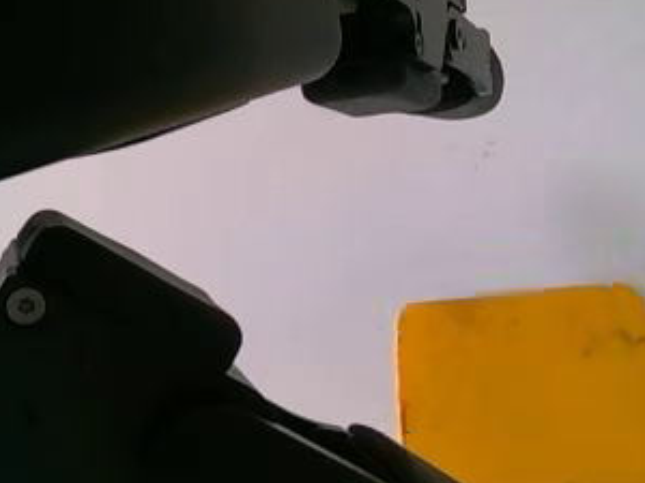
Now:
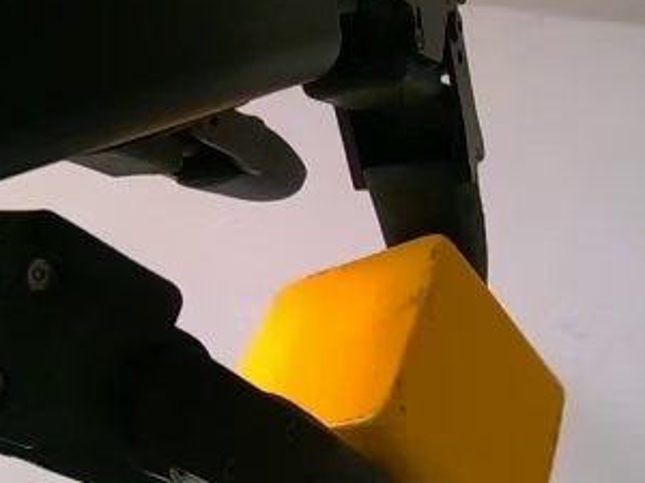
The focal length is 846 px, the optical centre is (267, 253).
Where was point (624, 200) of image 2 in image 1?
out of view
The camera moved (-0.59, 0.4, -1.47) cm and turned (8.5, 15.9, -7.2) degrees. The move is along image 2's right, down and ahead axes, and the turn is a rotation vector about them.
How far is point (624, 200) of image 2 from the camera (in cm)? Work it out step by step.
Match in image 1: out of view, so can't triangulate
Depth ≈ 38.5 cm
